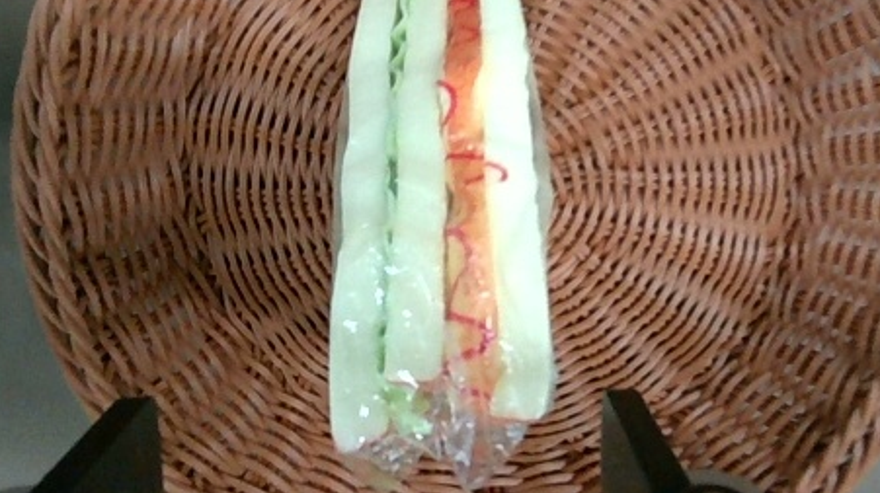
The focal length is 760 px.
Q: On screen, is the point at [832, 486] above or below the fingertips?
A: The point at [832, 486] appears below the fingertips in the photo.
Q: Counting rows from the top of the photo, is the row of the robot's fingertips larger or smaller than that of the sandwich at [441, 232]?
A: The row number is larger for the robot's fingertips.
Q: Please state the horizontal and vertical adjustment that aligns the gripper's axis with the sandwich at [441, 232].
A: It's 2 mm to the right and 31 mm up.
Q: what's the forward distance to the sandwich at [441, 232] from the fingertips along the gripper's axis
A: 25 mm or so.
